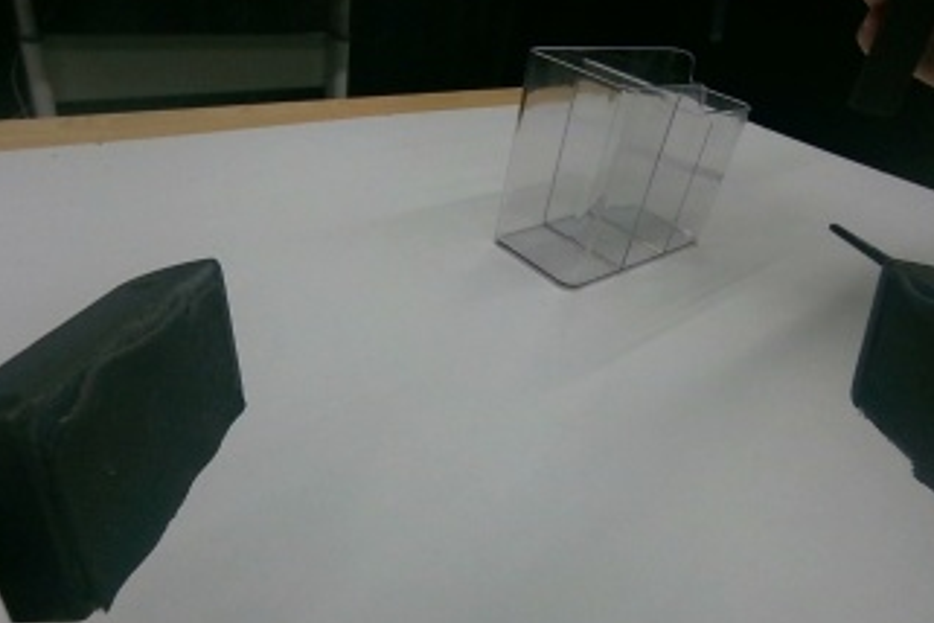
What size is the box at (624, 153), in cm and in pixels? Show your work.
True size ≈ 13.3 cm
Edges: (601, 278), (644, 46)
Apparent size = √((644 − 601)² + (278 − 46)²) = 236 px
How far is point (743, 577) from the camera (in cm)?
19.2
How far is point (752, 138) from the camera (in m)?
0.65
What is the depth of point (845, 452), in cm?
25.1
